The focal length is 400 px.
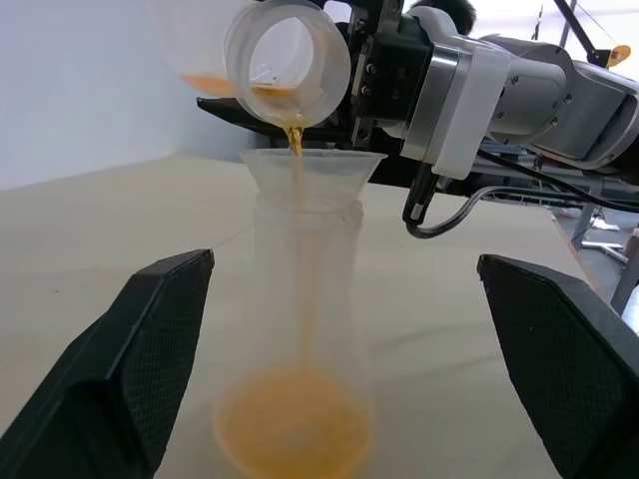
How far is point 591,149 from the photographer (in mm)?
235

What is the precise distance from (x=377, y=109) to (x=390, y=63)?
0.061 ft

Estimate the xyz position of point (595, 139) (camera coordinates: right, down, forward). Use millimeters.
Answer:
(163, -62, 231)

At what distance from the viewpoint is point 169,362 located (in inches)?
2.83

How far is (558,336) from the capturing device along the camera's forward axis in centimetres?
6.9

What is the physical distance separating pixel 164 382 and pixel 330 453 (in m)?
0.161

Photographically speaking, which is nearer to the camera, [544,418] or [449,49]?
[544,418]

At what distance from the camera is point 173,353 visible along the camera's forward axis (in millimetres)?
73

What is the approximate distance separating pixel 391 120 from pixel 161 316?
0.439ft

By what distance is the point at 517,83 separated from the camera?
0.195 meters

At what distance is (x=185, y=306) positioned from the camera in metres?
0.080

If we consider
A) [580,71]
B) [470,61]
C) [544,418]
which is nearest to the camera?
[544,418]

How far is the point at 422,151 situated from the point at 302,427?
159 mm

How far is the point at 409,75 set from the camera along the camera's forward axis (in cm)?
16.0

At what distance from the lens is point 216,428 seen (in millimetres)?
209

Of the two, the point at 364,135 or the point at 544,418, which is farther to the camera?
the point at 364,135

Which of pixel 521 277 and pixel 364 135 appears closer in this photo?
pixel 521 277

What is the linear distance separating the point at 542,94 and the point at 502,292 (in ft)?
0.538

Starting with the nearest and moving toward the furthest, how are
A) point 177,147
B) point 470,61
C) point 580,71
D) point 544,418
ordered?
point 544,418, point 470,61, point 580,71, point 177,147

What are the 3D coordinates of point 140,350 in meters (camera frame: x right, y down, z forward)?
(-0.028, 0.017, 0.062)

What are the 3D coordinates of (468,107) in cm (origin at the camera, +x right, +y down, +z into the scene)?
(6.0, -5.5, 15.9)

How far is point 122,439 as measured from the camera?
0.201 ft

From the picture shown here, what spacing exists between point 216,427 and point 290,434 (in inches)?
1.56
